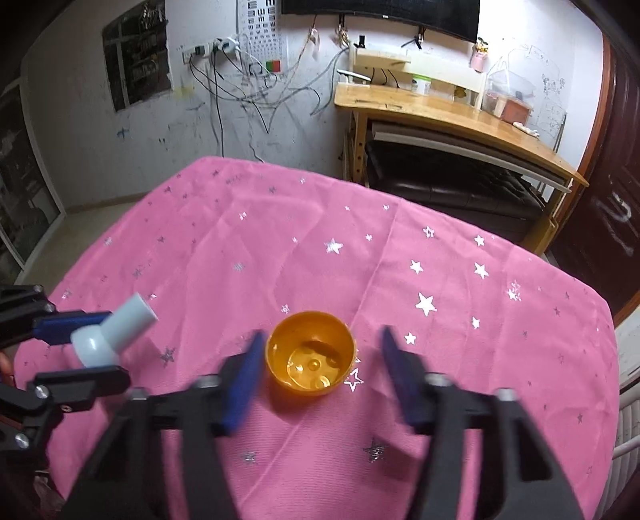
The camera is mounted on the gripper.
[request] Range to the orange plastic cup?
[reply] 11.6 cm.
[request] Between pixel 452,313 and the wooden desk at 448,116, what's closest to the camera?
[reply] Pixel 452,313.
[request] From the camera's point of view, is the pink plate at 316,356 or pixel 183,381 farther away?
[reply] There isn't a pink plate in this view.
